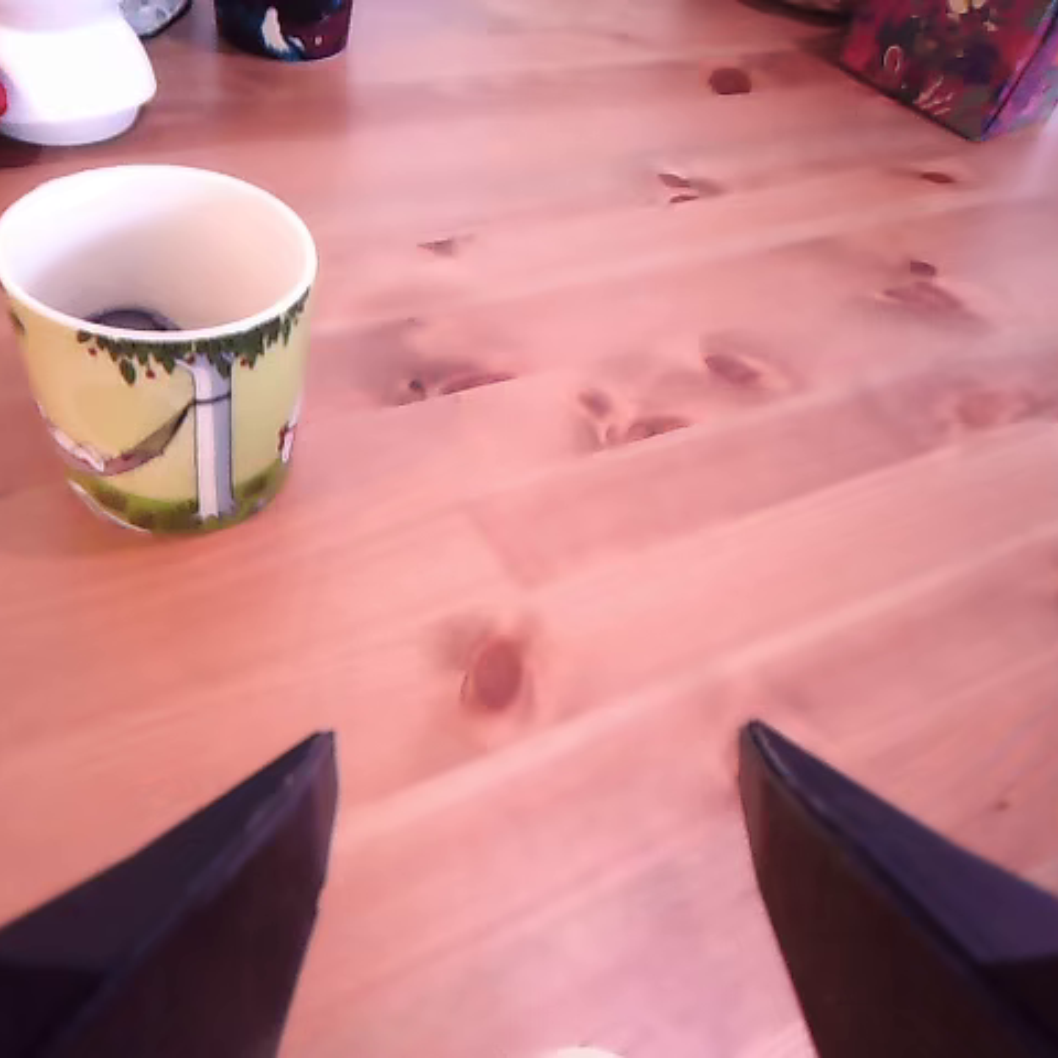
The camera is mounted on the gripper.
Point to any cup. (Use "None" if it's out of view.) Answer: (159, 340)
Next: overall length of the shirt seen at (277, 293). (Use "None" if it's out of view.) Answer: None
